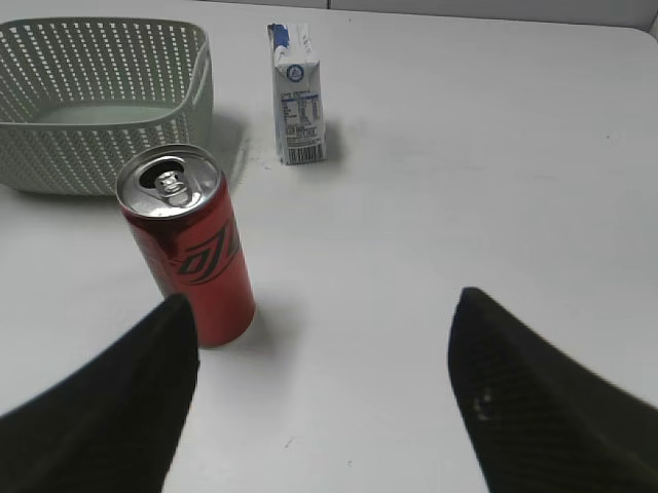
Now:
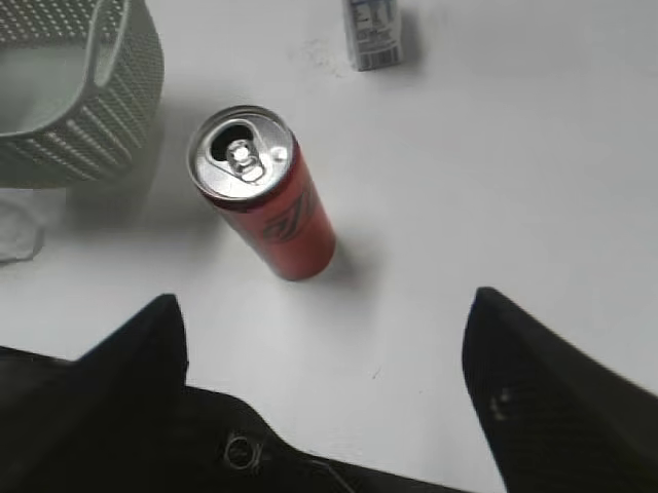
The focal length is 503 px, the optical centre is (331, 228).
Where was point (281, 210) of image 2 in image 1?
[203, 240]
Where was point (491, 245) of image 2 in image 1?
[408, 315]
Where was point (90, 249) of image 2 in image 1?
out of view
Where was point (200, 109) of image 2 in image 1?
hidden
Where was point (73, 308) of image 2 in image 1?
out of view
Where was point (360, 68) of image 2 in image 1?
[287, 162]
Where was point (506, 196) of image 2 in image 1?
[420, 272]
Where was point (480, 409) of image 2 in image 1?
on the gripper
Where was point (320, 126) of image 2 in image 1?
[246, 207]
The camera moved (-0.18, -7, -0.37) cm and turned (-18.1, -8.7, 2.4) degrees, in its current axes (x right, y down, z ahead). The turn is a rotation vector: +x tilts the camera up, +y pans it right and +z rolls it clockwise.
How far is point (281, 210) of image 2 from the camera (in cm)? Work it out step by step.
Same point in image 1: (203, 240)
Lens distortion: small
Corrected for the turn = (203, 240) rotated by (18.1, 8.7, -2.4) degrees = (276, 82)
Shift in y = 82 - 210 = -128 px
Pixels from centre = 82 - 228 = -146 px
Depth = (focal length * move down - pixels from centre * move ahead) / shift = (503 * (-7) - (-146) * (-0.37)) / (-128) = (-3521 - 54.02) / (-128) = -3575.02 / (-128) = 27.9 cm
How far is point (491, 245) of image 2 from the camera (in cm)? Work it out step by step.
Same point in image 1: (408, 315)
Lens distortion: small
Corrected for the turn = (408, 315) rotated by (18.1, 8.7, -2.4) degrees = (489, 150)
Shift in y = 150 - 245 = -95 px
Pixels from centre = 150 - 228 = -78 px
Depth = (focal length * move down - pixels from centre * move ahead) / shift = (503 * (-7) - (-78) * (-0.37)) / (-95) = (-3521 - 28.86) / (-95) = -3549.86 / (-95) = 37.4 cm
